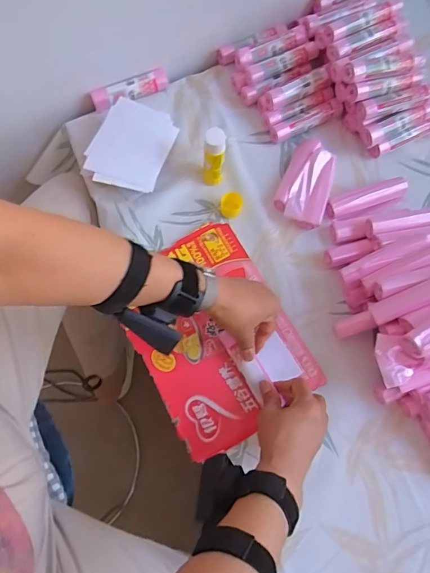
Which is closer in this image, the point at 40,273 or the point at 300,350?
the point at 40,273

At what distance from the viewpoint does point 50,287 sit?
34.1 cm

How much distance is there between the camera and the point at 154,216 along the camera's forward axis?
24.55 inches

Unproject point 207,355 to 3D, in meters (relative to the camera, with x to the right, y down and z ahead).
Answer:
(-0.010, 0.093, 0.572)

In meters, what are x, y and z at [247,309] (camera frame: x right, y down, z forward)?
(0.037, 0.026, 0.475)

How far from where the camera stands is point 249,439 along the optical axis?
0.552 m

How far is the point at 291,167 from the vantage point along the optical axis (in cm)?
63.4

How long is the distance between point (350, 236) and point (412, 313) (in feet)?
0.494

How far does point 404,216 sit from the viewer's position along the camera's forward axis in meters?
0.598

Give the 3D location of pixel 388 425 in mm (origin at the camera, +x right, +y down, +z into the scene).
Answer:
(232, 186, 565)

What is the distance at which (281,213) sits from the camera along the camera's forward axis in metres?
0.629

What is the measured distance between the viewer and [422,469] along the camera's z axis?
551 mm

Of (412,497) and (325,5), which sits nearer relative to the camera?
(412,497)

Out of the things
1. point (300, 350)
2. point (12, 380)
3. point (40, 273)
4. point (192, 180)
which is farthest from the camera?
point (192, 180)

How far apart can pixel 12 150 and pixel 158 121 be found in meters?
0.243

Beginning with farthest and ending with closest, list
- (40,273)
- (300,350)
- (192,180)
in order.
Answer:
(192,180) > (300,350) > (40,273)

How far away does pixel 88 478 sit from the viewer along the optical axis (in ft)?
3.140

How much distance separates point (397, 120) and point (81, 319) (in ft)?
2.101

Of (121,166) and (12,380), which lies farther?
(121,166)

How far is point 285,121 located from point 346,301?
0.291 metres

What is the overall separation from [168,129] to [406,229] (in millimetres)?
365

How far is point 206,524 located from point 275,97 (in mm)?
574

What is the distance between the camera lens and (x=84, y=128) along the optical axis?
67.0cm
